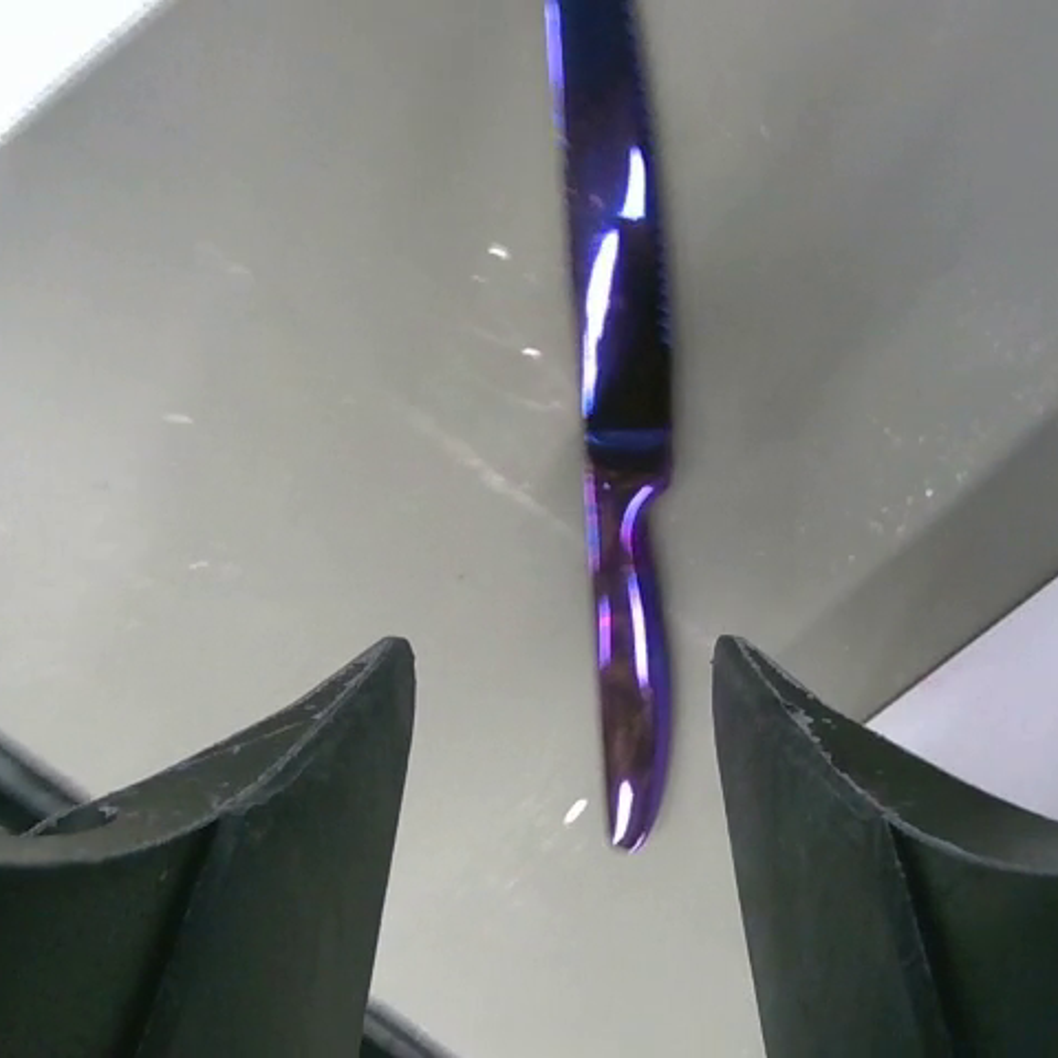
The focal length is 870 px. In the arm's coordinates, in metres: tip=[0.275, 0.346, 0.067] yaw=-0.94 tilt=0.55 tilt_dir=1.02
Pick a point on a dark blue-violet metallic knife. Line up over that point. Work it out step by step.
Dark blue-violet metallic knife: pixel (591, 34)
Spot straight below the gripper: (614, 548)
Offset right in the image ~ -0.006 m
Offset up in the image ~ 0.102 m
Image right, in the arm's axes = (cos(yaw), sin(yaw)) = (cos(-0.94), sin(-0.94)) = (0.590, -0.808)
Image up, in the arm's axes = (-sin(yaw), cos(yaw)) = (0.808, 0.590)
Move = offset right * image right + offset up * image up = -0.006 * (0.590, -0.808) + 0.102 * (0.808, 0.590) = (0.079, 0.065) m
New position = tip + move = (0.275, 0.346) + (0.079, 0.065) = (0.354, 0.411) m
Length of the move = sqrt(0.079**2 + 0.065**2) = 0.102 m
Already lined up (within 0.02 m)? 0.102 >= 0.02, so no
